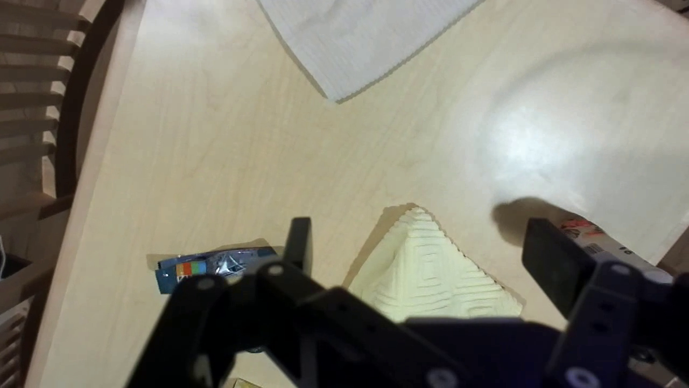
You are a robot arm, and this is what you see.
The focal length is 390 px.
* **the bigger bottle located at (597, 243) depth value:** 46.0 centimeters
* **farther object (point (53, 238) | point (669, 243)):** point (53, 238)
* **point (90, 254) camera depth:** 52.7 centimeters
* **nearer of point (417, 35) and point (90, 19):** point (417, 35)
* **depth at point (33, 42):** 57.6 centimeters
* **distance between point (33, 42) and the bigger bottle located at (597, 243):** 80.7 centimeters
* **range to point (92, 173):** 49.0 centimeters
